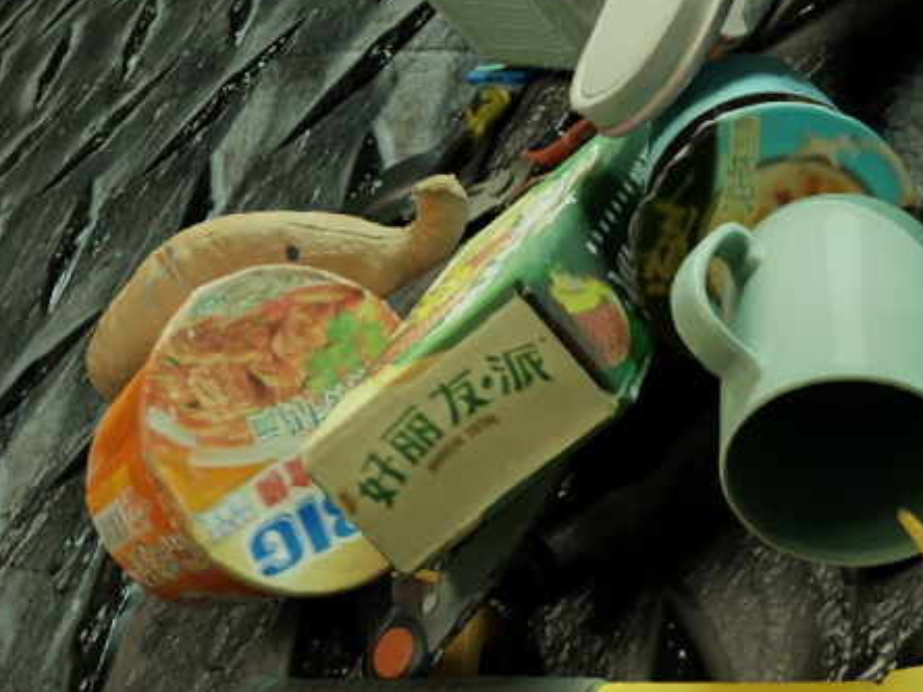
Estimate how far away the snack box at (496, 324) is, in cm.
77.1
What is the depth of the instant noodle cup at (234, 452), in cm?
88.5
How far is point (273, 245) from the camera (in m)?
0.944
